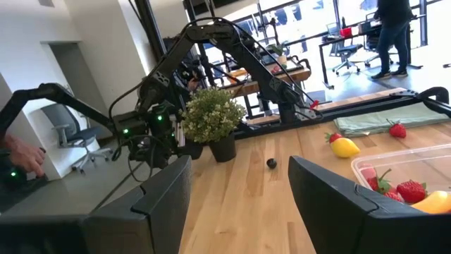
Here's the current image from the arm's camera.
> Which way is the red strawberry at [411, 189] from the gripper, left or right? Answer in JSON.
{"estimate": "right"}
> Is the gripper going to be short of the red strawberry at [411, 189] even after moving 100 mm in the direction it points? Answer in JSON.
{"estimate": true}
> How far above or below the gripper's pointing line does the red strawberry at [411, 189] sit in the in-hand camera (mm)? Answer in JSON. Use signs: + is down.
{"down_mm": 153}
